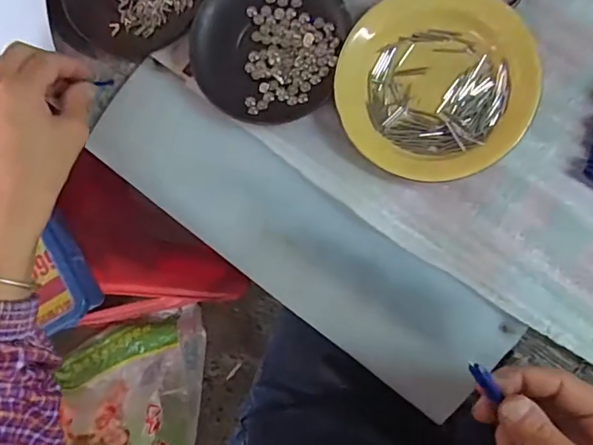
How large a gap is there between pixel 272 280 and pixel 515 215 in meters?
0.178

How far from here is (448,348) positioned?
1.167ft

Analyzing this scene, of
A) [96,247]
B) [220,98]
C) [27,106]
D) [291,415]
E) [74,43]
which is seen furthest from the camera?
[96,247]

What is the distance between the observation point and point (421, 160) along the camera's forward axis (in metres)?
0.365

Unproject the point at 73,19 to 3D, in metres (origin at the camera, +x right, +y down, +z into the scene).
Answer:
(-0.179, -0.163, 0.413)

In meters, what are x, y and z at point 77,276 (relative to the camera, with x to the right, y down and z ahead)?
(-0.218, 0.054, 0.502)

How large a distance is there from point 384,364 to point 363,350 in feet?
0.058

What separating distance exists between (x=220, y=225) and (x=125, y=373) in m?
0.667

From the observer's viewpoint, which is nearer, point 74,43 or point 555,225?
point 555,225

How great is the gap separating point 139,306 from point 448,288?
624mm

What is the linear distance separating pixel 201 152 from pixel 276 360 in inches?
9.55

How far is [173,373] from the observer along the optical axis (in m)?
0.873

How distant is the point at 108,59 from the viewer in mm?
419

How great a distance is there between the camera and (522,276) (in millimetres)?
353

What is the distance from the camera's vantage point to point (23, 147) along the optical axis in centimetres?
34.2

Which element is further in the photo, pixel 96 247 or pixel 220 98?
pixel 96 247

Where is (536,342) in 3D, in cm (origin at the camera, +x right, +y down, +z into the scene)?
(16.6, 8.4, 35.6)

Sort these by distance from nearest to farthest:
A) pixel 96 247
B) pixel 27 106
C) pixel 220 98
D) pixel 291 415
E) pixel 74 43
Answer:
1. pixel 27 106
2. pixel 220 98
3. pixel 74 43
4. pixel 291 415
5. pixel 96 247

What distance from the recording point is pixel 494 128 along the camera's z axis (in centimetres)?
35.9

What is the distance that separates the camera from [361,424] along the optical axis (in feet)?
1.577

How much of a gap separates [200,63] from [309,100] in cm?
8.6

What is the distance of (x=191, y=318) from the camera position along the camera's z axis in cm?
89.8

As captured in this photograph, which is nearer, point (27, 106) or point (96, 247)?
point (27, 106)
